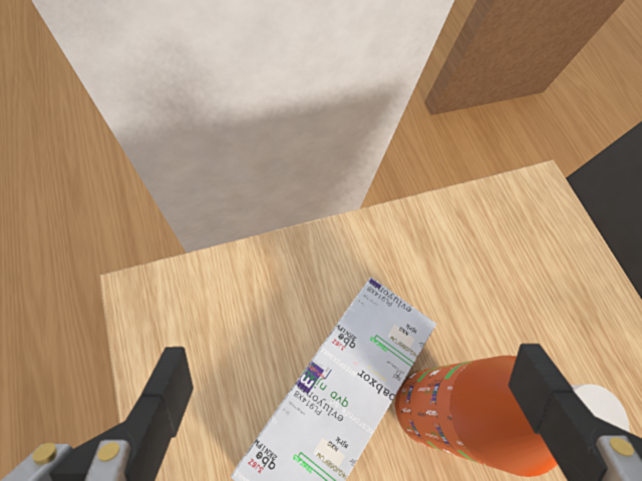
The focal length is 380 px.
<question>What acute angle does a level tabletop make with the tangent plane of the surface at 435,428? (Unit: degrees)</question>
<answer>90 deg.</answer>
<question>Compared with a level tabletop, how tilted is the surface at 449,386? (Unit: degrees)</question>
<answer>90 deg.</answer>
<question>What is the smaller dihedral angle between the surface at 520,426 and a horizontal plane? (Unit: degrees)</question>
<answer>63 deg.</answer>
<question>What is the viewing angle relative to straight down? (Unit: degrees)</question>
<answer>23 deg.</answer>
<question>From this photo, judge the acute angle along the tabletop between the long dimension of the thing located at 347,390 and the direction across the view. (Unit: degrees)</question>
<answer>54 deg.</answer>
